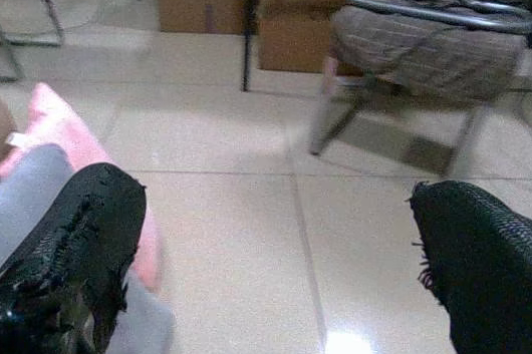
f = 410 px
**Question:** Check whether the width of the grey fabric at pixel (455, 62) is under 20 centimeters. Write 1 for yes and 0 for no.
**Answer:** 1

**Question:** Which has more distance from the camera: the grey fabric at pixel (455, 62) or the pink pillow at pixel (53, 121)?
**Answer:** grey fabric

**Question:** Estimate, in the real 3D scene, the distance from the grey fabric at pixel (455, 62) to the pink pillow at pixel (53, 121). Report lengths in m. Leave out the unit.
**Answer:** 0.749

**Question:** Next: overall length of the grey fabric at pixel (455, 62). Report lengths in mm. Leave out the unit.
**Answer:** 356

